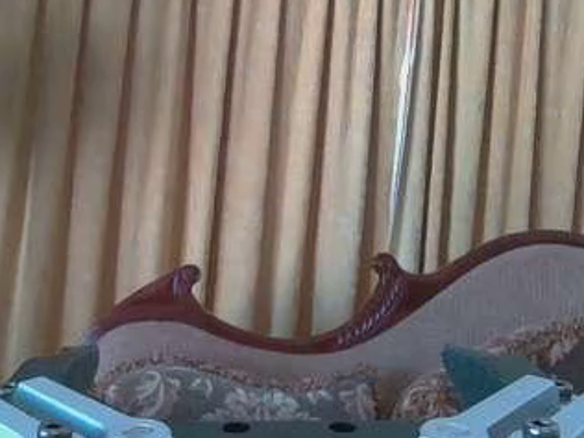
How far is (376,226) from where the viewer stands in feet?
8.76

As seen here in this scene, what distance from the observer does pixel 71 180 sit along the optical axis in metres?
2.55

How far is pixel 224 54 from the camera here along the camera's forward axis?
259.0 centimetres

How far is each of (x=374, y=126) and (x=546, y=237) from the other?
0.75 m

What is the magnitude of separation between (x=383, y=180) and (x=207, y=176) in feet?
2.08

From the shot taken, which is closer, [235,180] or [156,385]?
[156,385]

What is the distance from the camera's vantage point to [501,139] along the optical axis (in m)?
2.77

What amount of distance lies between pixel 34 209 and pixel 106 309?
439 mm

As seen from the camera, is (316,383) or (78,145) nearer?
(316,383)

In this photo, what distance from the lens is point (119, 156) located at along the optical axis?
8.423 ft

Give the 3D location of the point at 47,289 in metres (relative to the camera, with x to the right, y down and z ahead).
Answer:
(-0.879, 0.252, 2.562)

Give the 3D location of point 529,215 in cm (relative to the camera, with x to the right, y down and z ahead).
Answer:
(87.3, -1.6, 277.1)

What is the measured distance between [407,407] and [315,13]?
1453 millimetres

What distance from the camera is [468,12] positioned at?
2730 mm

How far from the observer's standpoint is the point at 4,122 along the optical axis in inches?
98.35

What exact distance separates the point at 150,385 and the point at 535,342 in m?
0.97

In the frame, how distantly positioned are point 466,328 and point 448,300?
3.82 inches

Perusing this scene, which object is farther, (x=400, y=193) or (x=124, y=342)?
(x=400, y=193)

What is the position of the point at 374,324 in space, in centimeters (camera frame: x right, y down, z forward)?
(23.2, 30.1, 213.4)

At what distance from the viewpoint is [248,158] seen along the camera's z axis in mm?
2603

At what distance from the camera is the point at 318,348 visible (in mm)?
2070
